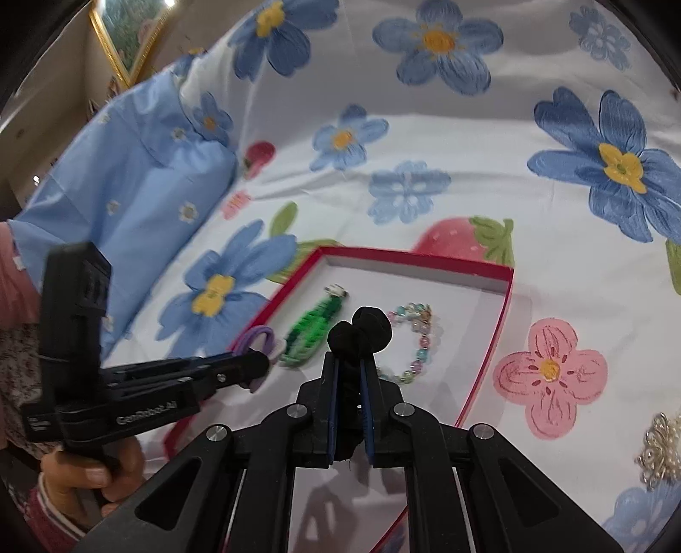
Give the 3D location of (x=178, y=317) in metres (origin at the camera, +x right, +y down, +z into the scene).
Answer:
(-0.269, 0.040, 0.360)

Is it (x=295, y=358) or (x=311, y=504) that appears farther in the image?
(x=295, y=358)

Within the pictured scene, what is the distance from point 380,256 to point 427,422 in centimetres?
19.2

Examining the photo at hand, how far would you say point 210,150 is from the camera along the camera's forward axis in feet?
1.70

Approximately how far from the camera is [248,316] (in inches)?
11.15

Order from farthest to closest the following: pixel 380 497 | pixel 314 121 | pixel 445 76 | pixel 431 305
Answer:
pixel 314 121
pixel 445 76
pixel 431 305
pixel 380 497

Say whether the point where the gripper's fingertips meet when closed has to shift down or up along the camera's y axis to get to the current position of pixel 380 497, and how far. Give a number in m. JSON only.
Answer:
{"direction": "down", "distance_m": 0.088}

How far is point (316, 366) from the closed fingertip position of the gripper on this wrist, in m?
0.09

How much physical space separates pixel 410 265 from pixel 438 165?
0.513 ft

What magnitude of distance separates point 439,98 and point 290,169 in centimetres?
28.6

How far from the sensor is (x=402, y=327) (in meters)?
0.20

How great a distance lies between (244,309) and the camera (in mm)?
297

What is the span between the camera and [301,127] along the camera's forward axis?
419 mm

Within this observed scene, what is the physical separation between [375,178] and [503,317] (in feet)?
0.83

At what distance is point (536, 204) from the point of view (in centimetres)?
19.6

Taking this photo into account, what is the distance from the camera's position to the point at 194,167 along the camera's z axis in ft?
1.63

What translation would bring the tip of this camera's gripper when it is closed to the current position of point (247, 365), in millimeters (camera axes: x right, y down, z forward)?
(-68, 14, 36)

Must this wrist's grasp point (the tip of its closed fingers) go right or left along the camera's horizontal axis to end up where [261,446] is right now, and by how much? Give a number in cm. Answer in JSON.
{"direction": "left", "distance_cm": 2.4}

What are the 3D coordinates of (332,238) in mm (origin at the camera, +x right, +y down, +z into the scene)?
(-17, -67, 322)

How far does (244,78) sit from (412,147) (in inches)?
14.82

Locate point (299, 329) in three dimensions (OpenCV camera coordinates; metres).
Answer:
(-0.043, 0.034, 0.238)

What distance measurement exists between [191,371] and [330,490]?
115 millimetres

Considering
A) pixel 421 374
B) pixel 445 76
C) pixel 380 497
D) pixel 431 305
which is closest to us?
pixel 380 497

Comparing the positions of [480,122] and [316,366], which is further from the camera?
[480,122]

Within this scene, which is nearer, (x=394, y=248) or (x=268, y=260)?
(x=394, y=248)

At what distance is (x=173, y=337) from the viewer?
33.2 cm

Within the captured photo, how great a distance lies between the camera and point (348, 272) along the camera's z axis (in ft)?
0.89
